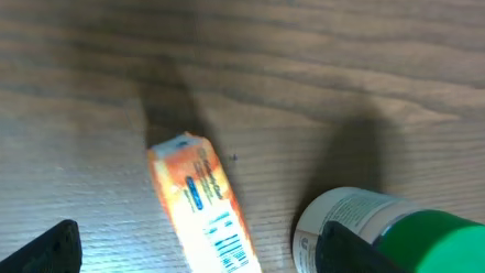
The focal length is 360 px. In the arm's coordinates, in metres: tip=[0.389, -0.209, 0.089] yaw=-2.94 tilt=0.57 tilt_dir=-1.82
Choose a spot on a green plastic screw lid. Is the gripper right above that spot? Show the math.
Green plastic screw lid: pixel (465, 258)
Where the gripper would land: (145, 187)
Gap right in the picture ≈ 0.108 m
Gap up in the picture ≈ -0.017 m
Picture right, in the arm's axes = (cos(yaw), sin(yaw)) = (cos(-2.94), sin(-2.94)) = (-0.980, -0.200)
Picture up, in the arm's axes = (-sin(yaw), cos(yaw)) = (0.200, -0.980)
Move = gap right × picture right + gap up × picture up = 0.108 × (-0.980, -0.200) + (-0.017) × (0.200, -0.980) = (-0.109, -0.005) m
New position = tip + move = (0.389, -0.209) + (-0.109, -0.005) = (0.280, -0.214) m
Length of the move = √((-0.109)² + (-0.005)²) = 0.109 m
Lined up (within 0.02 m)? 0.109 ≥ 0.02, so no
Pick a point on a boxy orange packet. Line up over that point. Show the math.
Boxy orange packet: pixel (191, 185)
Where the gripper would land: (145, 187)
Gap right in the picture ≈ 0.010 m
Gap up in the picture ≈ 0.009 m
Picture right, in the arm's axes = (cos(yaw), sin(yaw)) = (cos(-2.94), sin(-2.94)) = (-0.980, -0.200)
Picture up, in the arm's axes = (-sin(yaw), cos(yaw)) = (0.200, -0.980)
Move = gap right × picture right + gap up × picture up = 0.010 × (-0.980, -0.200) + 0.009 × (0.200, -0.980) = (-0.008, -0.011) m
New position = tip + move = (0.389, -0.209) + (-0.008, -0.011) = (0.381, -0.220) m
Length of the move = √((-0.008)² + (-0.011)²) = 0.014 m
Lined up to begin with (within 0.02 m)? 0.014 < 0.02, so yes
